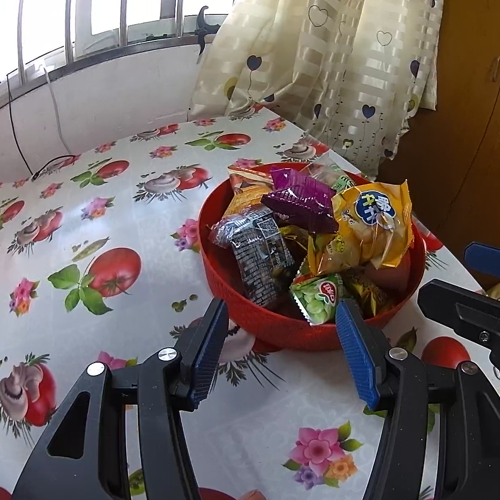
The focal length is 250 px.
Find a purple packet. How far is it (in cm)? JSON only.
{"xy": [303, 203], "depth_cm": 17.8}
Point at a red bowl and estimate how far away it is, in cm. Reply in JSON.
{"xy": [241, 314], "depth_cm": 18.1}
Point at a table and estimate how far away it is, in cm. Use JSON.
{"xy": [76, 294], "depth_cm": 19.9}
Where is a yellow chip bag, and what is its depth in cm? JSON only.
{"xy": [377, 228], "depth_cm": 18.7}
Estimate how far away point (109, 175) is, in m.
0.356
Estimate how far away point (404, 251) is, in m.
0.172
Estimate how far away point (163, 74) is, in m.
0.468
